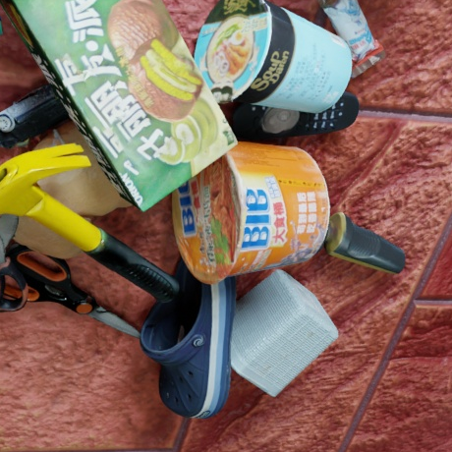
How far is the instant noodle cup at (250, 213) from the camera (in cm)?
92.3
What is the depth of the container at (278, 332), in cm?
106.9
